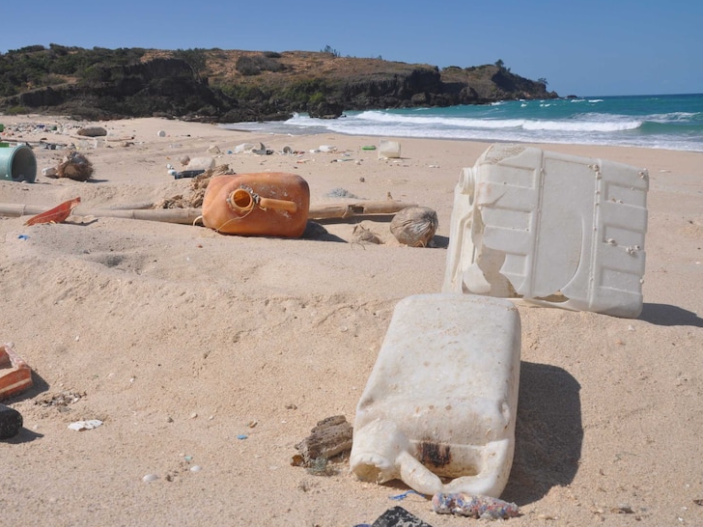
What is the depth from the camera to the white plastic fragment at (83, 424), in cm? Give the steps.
Edge pixels: (67, 427), (103, 424)
True span across the line of sight: about 15.9 cm
Span in the image = sqrt((103 - 67)^2 + (427 - 424)^2) = 36 px
Focal length: about 710 px
Depth = focal length * true span / span in the image = 710 * 15.9 / 36 = 313.6 cm
